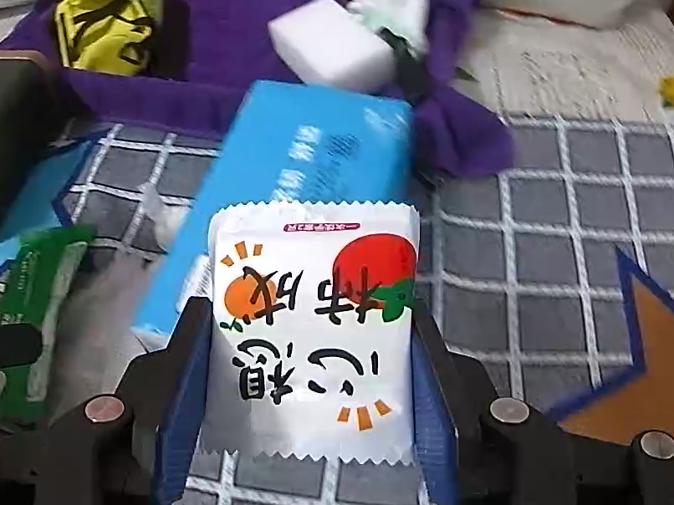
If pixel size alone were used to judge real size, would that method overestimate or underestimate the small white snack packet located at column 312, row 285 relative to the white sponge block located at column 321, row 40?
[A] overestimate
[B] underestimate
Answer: A
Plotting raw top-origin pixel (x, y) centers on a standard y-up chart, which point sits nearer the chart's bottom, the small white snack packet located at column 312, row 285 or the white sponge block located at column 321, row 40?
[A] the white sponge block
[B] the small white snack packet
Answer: A
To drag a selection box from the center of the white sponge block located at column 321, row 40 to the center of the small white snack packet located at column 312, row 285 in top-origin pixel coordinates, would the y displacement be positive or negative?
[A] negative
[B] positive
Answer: B
